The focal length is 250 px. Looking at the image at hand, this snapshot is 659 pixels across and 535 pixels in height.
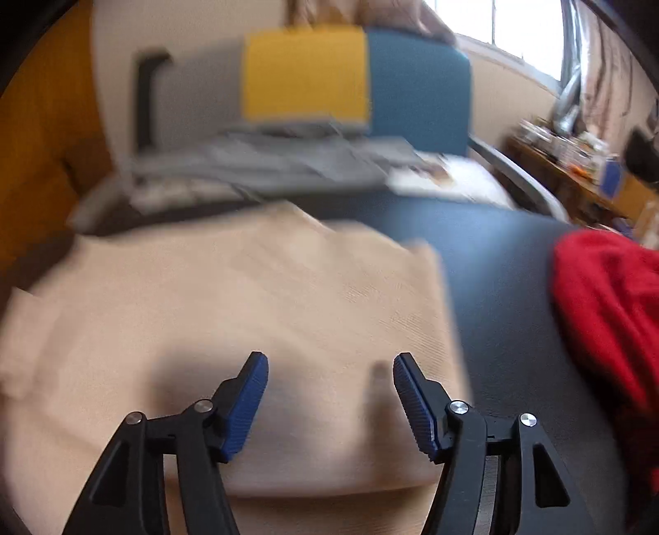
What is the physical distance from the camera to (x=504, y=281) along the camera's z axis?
0.194 metres

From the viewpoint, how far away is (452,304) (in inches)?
6.98

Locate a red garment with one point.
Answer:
(609, 312)

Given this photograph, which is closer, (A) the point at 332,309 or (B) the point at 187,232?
(A) the point at 332,309

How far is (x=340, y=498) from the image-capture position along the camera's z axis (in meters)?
0.087

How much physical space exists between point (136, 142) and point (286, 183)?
0.821 meters

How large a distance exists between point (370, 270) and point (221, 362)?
0.366 ft

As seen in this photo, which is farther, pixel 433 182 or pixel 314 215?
pixel 433 182

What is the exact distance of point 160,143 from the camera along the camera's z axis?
66.9 cm

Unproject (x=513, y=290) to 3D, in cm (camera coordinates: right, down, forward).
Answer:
(16.6, 0.1, 18.6)

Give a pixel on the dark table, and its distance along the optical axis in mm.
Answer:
(502, 268), 206 mm

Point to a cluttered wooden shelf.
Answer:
[568, 164]

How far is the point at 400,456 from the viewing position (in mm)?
97

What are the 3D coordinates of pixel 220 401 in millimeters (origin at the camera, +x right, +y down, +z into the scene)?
(-37, 39, 77)

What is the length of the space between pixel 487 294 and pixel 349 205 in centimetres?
16.9

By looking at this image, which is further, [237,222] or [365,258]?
[237,222]

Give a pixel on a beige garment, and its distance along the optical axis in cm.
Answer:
[231,304], 15.3 cm

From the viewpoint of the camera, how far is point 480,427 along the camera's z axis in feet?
0.198

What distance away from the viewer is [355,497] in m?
0.087

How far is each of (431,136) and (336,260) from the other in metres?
0.734

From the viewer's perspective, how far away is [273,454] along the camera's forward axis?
0.318 ft
